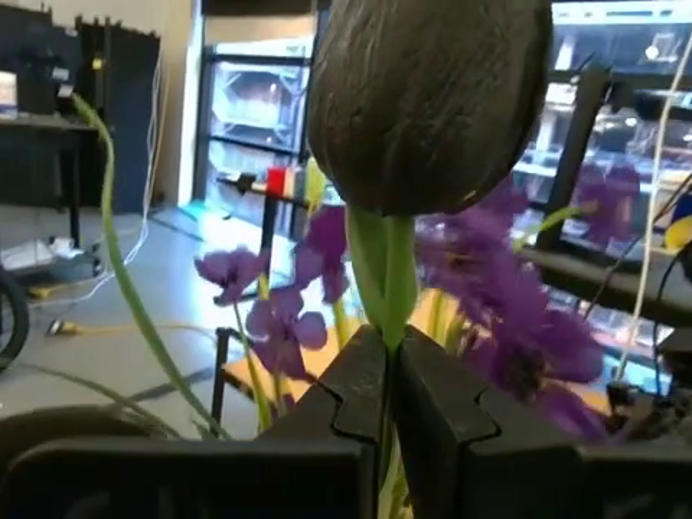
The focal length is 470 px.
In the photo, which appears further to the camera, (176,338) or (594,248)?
(176,338)

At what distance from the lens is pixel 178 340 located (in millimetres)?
2366

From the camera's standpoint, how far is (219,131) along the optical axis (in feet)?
14.813

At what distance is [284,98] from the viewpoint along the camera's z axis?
4156 millimetres

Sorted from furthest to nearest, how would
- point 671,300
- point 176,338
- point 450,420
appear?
point 176,338, point 671,300, point 450,420

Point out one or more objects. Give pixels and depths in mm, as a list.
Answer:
- dark-budded flower (428, 100): 83 mm

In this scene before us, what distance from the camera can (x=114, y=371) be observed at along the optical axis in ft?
6.616

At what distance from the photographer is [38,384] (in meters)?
1.838

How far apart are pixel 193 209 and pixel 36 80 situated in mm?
2328

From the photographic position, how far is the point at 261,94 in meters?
4.237

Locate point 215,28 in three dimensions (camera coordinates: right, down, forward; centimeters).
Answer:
(-120.7, -213.6, 426.9)

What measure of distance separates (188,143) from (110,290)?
2123mm

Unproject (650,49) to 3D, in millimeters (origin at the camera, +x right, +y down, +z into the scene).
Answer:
(1817, -1252, 2819)

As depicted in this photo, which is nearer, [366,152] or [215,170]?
[366,152]

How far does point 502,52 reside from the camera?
8.3 cm

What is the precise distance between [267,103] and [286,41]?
0.552m

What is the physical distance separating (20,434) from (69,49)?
3.011 meters

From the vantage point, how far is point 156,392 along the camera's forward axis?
6.293 feet
